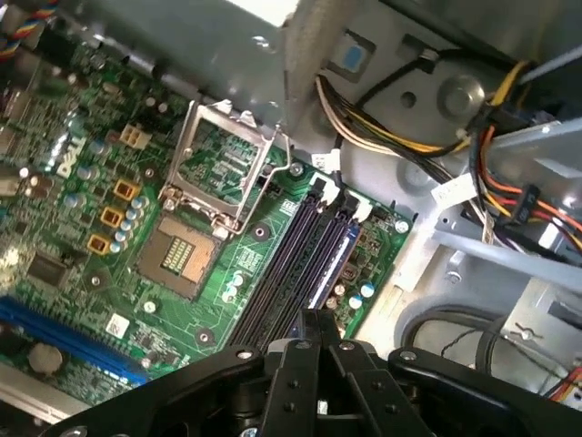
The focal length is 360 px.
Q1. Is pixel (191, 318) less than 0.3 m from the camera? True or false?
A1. True

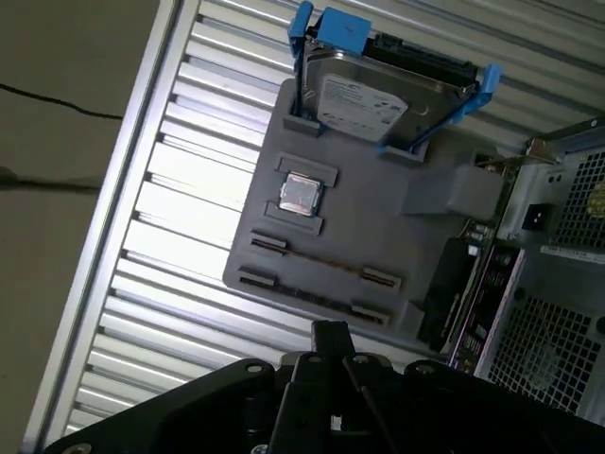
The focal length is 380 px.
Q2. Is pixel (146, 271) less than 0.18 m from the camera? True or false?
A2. False

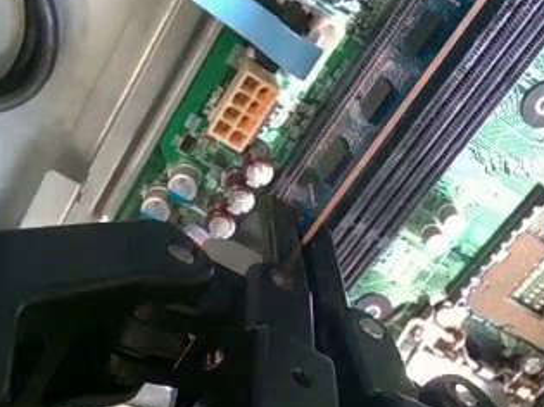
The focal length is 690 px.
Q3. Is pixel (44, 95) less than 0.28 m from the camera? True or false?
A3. True

